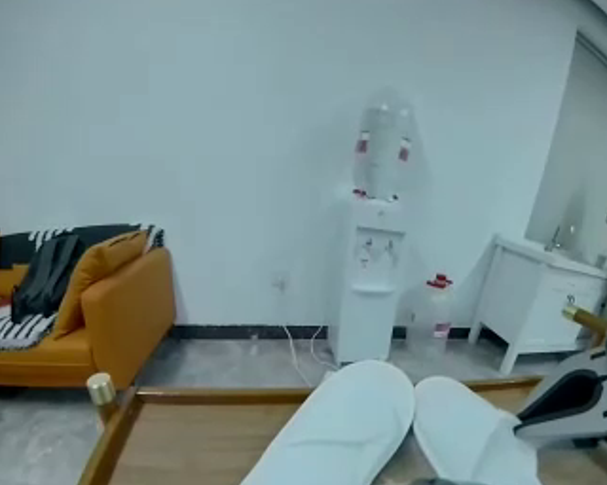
The distance from the camera to pixel x=245, y=268 is 1.65 meters.
From the lens, pixel x=317, y=182 is about 1.56 meters away.
The distance from the camera to pixel x=205, y=165 comes out to 1.55 meters.
The estimated depth of pixel x=196, y=412 from the camera is 0.28 meters.
From the lens, pixel x=463, y=332 is about 1.73 meters away.
From the viewpoint of this photo, pixel x=566, y=127 is 1.49 meters away.
